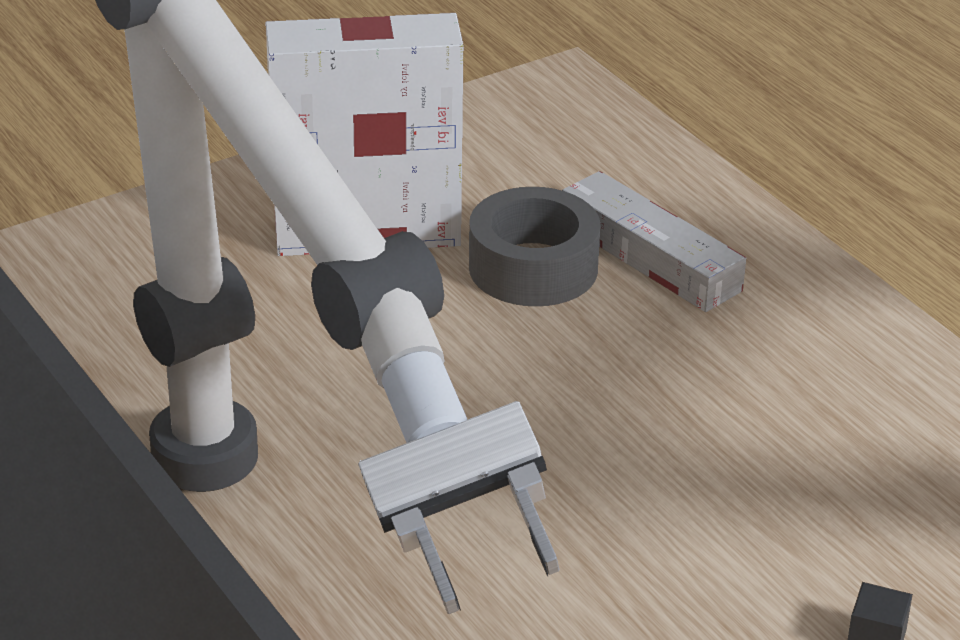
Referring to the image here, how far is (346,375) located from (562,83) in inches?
19.82

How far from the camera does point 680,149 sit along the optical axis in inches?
85.75

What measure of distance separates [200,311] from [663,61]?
227.4 centimetres

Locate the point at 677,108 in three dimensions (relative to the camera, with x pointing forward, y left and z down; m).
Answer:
(3.746, -0.319, -0.342)

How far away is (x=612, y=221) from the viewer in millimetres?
2018

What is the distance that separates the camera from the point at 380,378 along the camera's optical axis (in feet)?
5.087

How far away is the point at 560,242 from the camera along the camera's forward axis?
204.0 centimetres

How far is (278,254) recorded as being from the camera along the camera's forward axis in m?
2.028

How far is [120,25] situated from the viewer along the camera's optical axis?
61.54 inches

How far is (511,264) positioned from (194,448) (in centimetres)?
34.1

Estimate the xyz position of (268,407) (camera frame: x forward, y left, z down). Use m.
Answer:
(1.862, 0.170, 0.070)

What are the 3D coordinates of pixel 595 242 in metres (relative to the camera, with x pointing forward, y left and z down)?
(1.977, -0.099, -0.066)

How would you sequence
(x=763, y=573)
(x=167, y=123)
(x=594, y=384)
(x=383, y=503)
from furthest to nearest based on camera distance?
(x=594, y=384), (x=763, y=573), (x=167, y=123), (x=383, y=503)

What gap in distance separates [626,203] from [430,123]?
0.196 m

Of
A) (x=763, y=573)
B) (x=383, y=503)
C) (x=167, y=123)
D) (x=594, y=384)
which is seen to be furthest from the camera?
(x=594, y=384)

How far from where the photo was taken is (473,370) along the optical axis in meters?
1.904

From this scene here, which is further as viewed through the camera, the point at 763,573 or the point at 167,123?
the point at 763,573

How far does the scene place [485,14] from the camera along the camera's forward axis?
156.83 inches

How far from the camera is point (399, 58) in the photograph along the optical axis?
1924 millimetres

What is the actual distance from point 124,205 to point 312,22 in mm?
271

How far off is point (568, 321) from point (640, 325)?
0.200 ft

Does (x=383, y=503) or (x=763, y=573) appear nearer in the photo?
(x=383, y=503)

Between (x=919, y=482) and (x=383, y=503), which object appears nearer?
(x=383, y=503)
